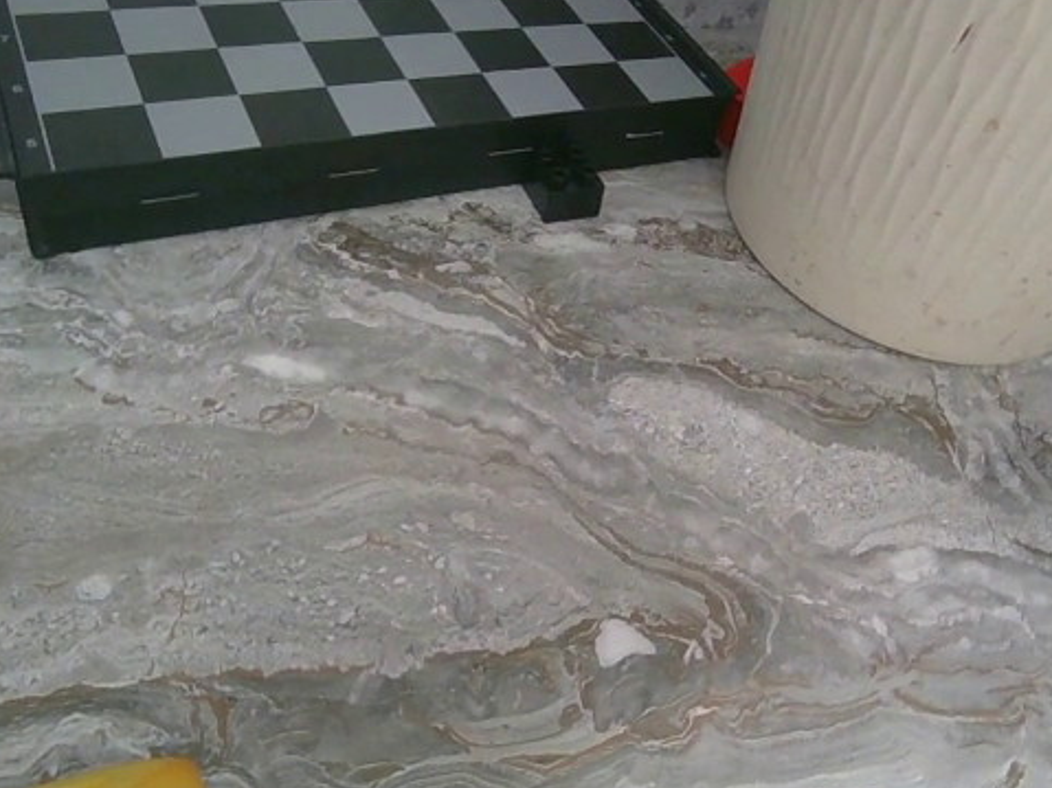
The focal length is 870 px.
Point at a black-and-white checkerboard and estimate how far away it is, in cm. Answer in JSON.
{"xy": [157, 62], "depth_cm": 39.1}
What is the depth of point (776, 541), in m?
0.352
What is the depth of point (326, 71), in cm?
41.2
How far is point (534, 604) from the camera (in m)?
0.314
